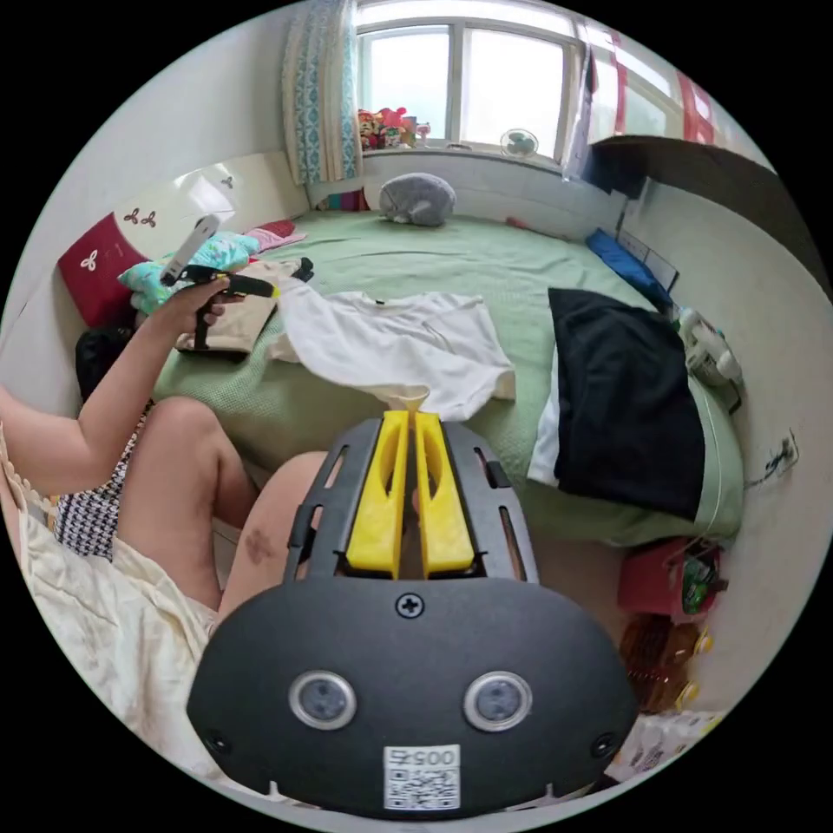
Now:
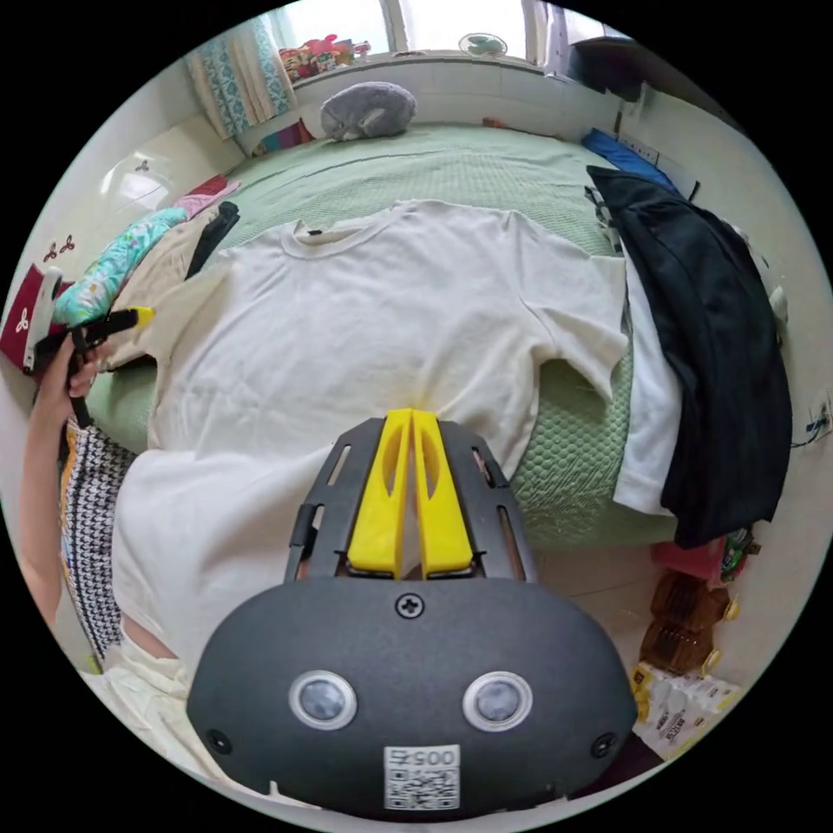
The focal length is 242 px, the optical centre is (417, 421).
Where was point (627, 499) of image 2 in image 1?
[535, 475]
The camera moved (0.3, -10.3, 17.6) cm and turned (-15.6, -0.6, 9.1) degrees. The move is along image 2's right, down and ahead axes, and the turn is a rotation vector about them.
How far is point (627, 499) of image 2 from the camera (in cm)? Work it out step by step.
Match in image 1: (535, 475)
Lens distortion: too large to triangulate
Depth by eye ≈ 14.8 cm
